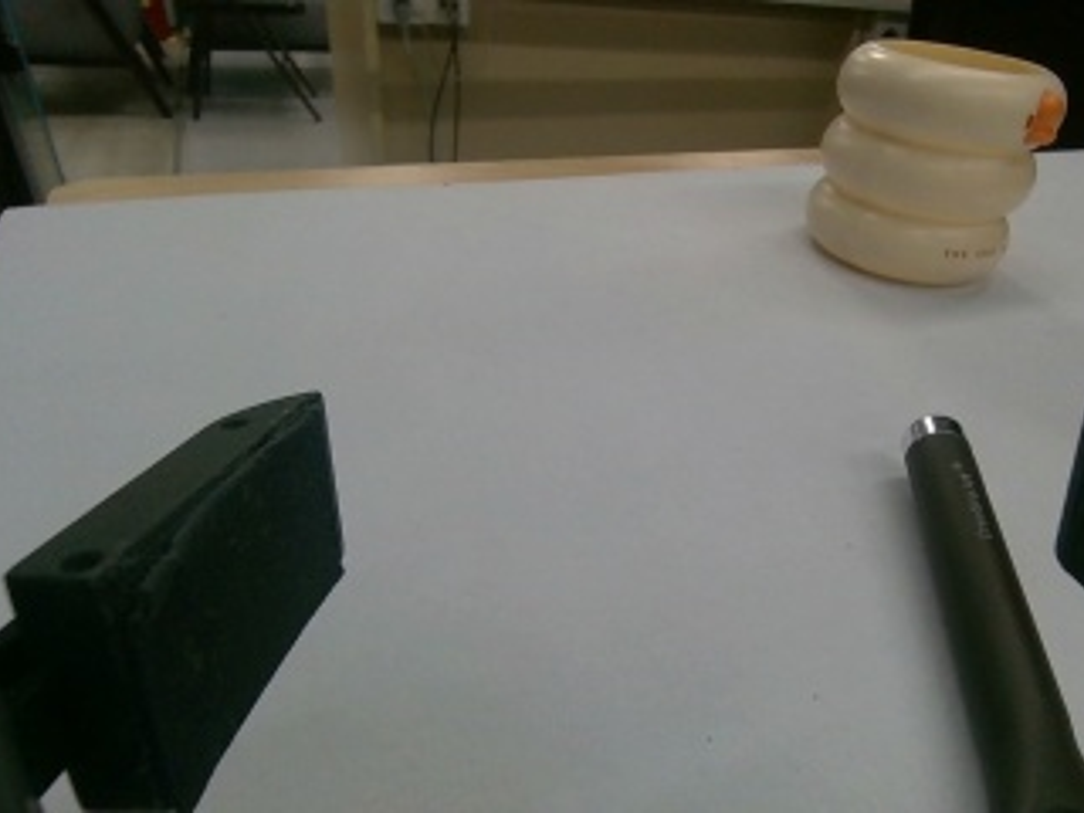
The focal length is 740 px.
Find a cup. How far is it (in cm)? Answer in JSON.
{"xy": [936, 130], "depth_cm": 32.1}
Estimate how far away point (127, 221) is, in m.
0.338
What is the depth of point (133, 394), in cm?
23.1
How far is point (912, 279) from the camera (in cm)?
36.0
